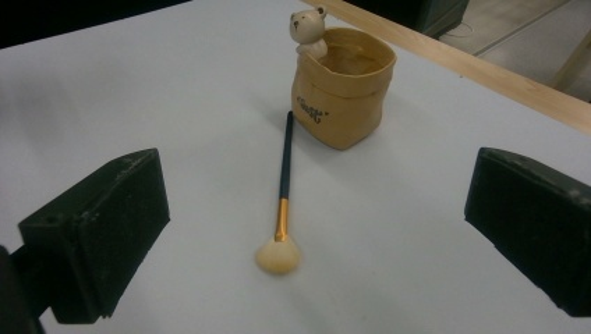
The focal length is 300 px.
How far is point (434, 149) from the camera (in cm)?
27.4
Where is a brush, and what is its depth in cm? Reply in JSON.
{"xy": [282, 194], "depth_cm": 23.4}
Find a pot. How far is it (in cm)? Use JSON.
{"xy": [342, 86], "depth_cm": 22.1}
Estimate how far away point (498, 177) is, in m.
0.078
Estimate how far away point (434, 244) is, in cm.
21.1
